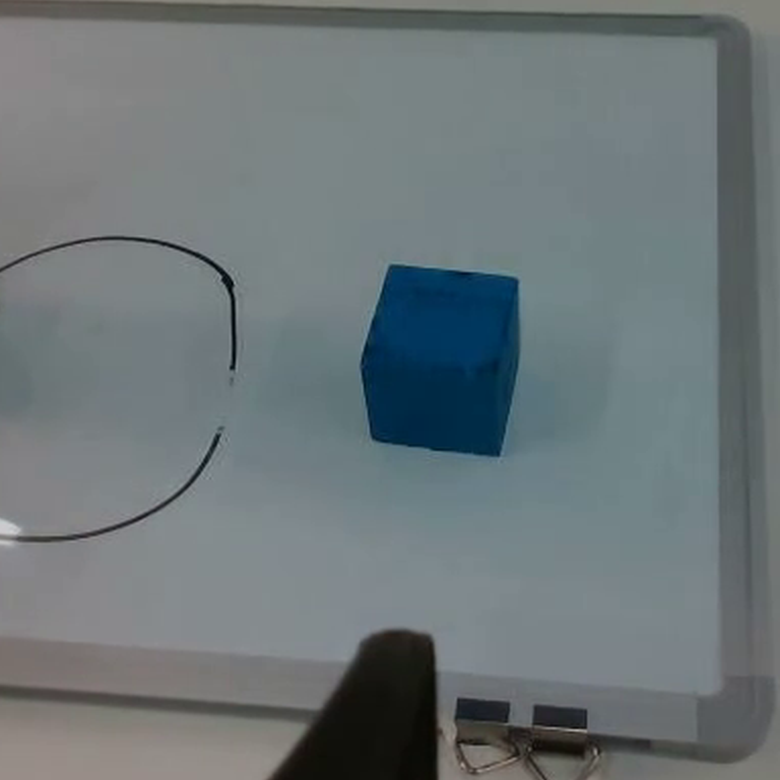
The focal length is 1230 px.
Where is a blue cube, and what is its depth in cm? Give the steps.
Location: (441, 360)
Endpoints: (430, 450), (450, 270)
Apparent size = √((450 − 430)² + (450 − 270)²) = 181 px
True size ≈ 6.8 cm
Distance = focal length × true size ÷ apparent size = 1230 × 6.8 ÷ 181 = 46.2 cm
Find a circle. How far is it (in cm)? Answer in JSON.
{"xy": [53, 384], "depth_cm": 49.8}
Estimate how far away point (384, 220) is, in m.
0.551
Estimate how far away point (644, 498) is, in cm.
44.8
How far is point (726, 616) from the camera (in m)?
0.416
